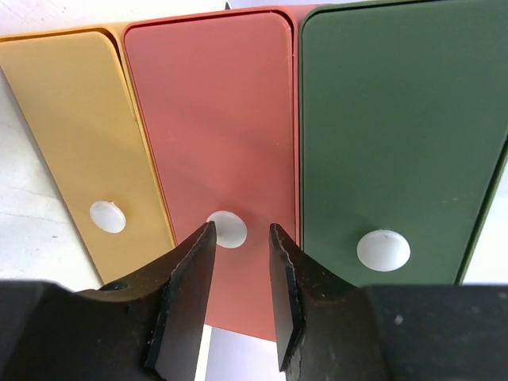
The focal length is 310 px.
I'm curious how wide the white round knob at pixel x=383, y=250 is. No need to be exact. 2 cm
If you stretched a string from the green drawer at pixel x=405, y=82 straight to the white round knob at pixel x=383, y=250, how long would it be? No need to be exact. 7 cm
Which is at less depth: the white round knob at pixel x=383, y=250 or the green drawer? The green drawer
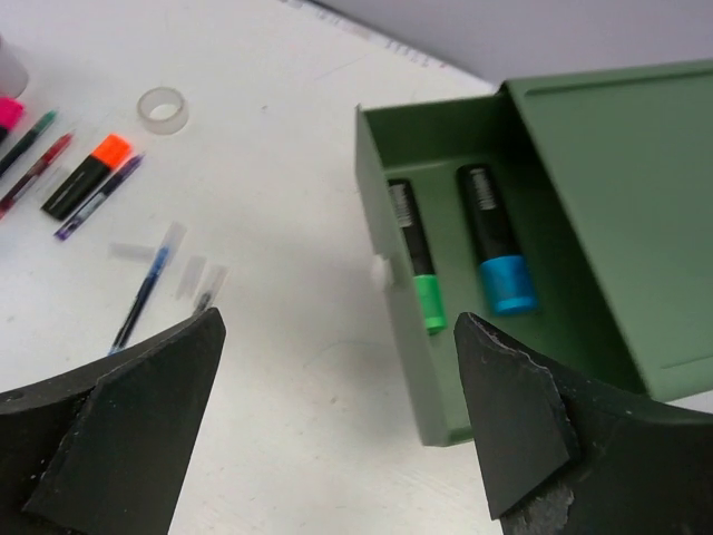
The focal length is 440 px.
If you stretched a string from the green-capped marker at pixel x=399, y=186 straight to the blue-capped marker at pixel x=510, y=295, how long would it be? No need to be exact. 10 cm
Which is at less depth: the purple pen or the green-capped marker at pixel x=399, y=186? The green-capped marker
